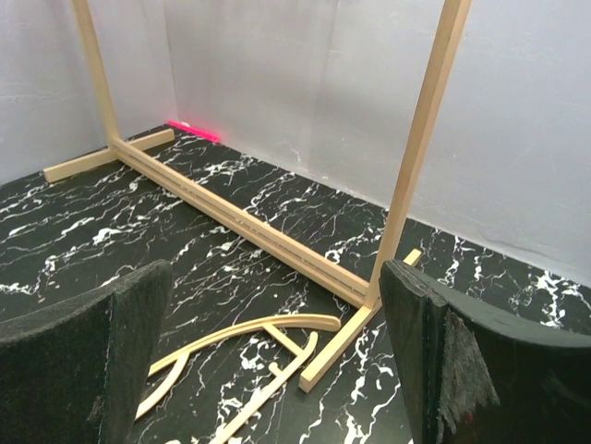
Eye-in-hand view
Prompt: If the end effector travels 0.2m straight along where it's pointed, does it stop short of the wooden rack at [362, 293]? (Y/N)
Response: N

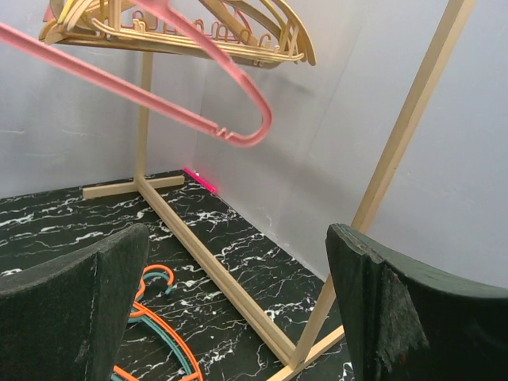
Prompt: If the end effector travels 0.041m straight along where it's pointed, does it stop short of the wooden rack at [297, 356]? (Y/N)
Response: N

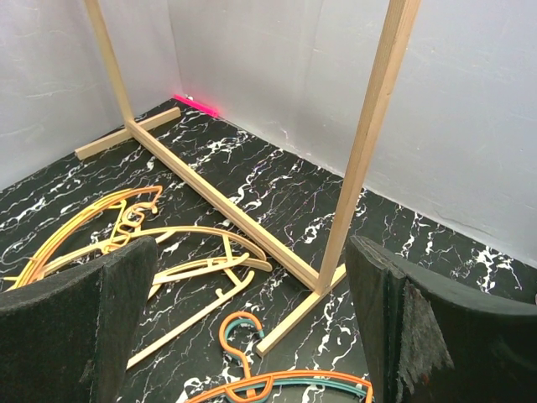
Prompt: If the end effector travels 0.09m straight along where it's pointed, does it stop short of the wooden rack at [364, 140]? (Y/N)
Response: Y

